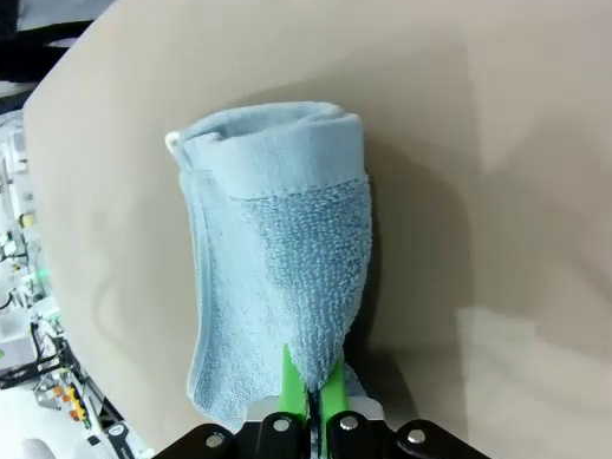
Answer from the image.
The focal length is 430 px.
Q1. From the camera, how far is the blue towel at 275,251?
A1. 13.6 cm

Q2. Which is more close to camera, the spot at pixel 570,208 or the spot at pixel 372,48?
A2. The spot at pixel 570,208

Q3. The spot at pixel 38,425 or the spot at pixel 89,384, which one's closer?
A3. The spot at pixel 89,384

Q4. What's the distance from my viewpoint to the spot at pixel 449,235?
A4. 16.1 cm

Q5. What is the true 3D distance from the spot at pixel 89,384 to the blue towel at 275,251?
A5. 218.5 cm

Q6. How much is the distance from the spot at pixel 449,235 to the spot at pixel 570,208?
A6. 5.0 cm

